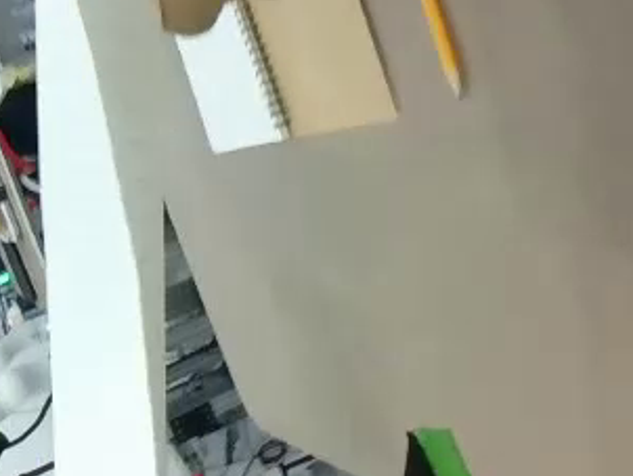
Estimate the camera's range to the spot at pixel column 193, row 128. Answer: Estimated at 74 centimeters.
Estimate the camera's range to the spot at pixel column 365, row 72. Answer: Estimated at 47 centimeters.
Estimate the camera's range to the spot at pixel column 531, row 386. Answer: Estimated at 45 centimeters.
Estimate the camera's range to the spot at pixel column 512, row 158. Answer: Estimated at 39 centimeters.
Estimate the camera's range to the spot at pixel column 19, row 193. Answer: Estimated at 210 centimeters.
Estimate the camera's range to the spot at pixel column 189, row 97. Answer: Estimated at 72 centimeters.
